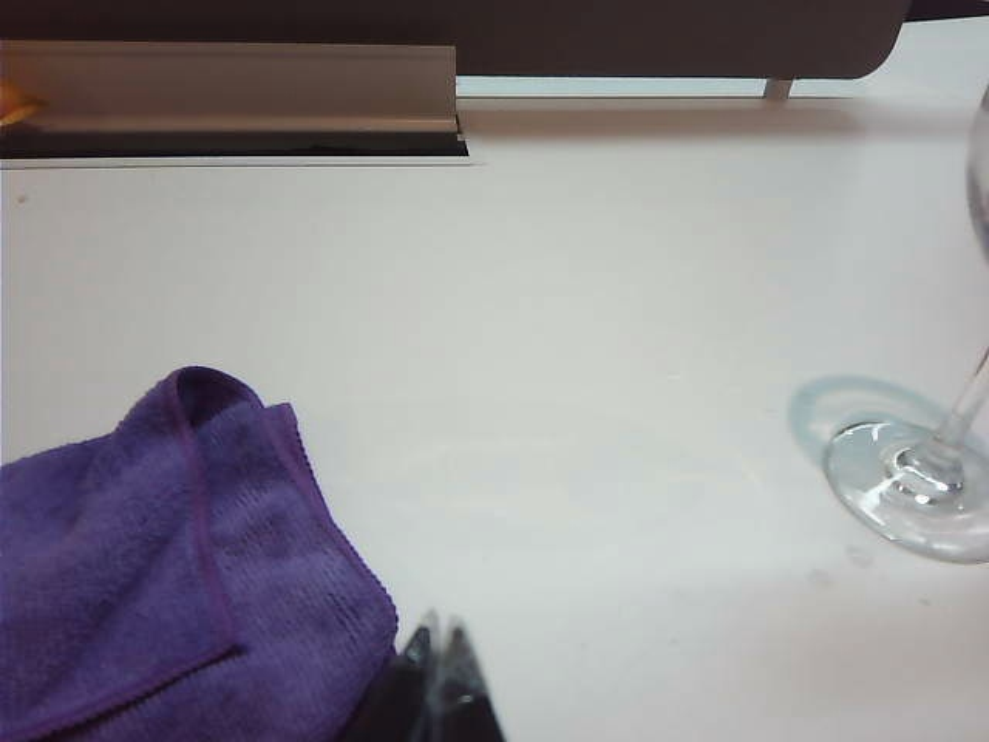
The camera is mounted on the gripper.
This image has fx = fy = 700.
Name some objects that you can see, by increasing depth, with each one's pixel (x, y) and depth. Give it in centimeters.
1. purple cloth: [184, 572]; 21.0 cm
2. clear wine glass: [926, 492]; 27.1 cm

